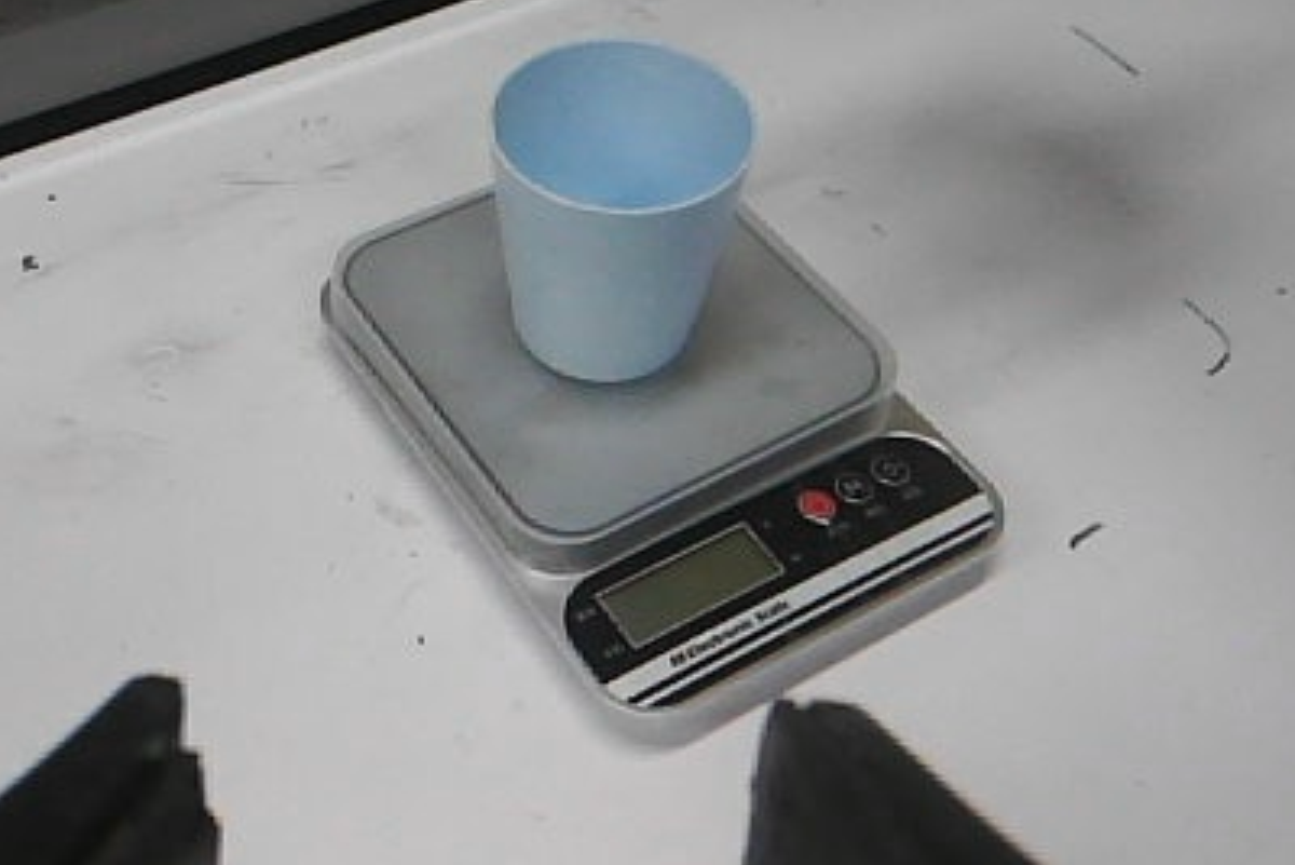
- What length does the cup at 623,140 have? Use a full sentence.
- From one end to the other, the cup at 623,140 is roughly 101 mm.
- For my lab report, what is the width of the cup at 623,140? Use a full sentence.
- The real-world width of the cup at 623,140 is close to 67 mm.
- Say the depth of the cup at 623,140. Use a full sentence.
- The z-distance from the camera to the cup at 623,140 is 484 mm.
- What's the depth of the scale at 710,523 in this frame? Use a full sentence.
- The scale at 710,523 lies at roughly 477 mm from the camera.
